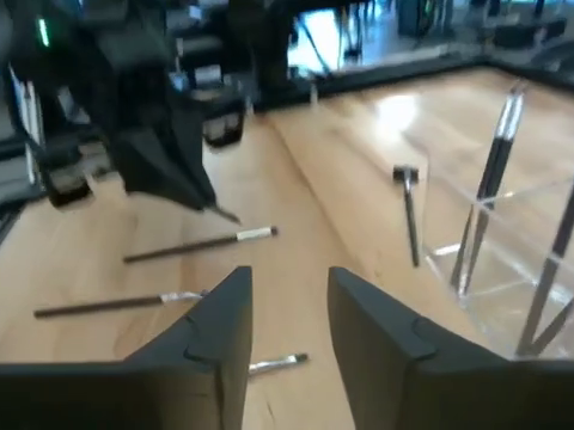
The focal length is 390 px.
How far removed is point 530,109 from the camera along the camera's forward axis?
525 mm

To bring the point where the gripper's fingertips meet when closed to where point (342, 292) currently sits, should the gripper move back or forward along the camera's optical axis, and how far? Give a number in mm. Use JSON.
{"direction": "back", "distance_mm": 17}

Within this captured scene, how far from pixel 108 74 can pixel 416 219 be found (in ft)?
0.914

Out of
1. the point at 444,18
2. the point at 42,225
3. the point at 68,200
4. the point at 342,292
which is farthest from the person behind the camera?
the point at 444,18

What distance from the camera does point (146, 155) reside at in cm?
28.8

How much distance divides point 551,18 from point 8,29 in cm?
473.5

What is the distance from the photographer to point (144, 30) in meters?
0.288

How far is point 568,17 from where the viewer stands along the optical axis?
4.035 meters

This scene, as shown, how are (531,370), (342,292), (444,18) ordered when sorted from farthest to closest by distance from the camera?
(444,18) → (342,292) → (531,370)

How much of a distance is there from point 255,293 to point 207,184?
91 millimetres

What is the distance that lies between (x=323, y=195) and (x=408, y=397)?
0.341 meters

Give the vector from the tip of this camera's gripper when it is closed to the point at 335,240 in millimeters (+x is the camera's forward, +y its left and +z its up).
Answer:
(227, -39, -3)

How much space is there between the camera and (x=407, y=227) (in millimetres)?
342

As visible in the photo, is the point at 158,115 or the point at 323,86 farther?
the point at 323,86

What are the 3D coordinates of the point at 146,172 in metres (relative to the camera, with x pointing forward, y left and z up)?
(0.296, 0.110, 0.033)

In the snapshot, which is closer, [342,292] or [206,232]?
[342,292]

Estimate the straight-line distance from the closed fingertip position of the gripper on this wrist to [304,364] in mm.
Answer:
148

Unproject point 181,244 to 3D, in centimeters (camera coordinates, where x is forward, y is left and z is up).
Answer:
(35.3, 9.8, -2.7)

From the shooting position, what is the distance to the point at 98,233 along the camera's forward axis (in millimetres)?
383

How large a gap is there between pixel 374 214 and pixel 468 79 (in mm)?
424

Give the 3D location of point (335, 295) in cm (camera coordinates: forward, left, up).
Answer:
(9.8, -1.2, -2.0)

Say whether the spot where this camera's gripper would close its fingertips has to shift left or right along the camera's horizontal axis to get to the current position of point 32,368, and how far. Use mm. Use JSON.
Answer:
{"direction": "left", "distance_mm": 24}

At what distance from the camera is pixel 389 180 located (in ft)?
1.347

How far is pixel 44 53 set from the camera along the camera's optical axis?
28.1 cm

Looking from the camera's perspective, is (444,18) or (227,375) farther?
(444,18)

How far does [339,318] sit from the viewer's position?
0.312 ft

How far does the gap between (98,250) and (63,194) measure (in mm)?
84
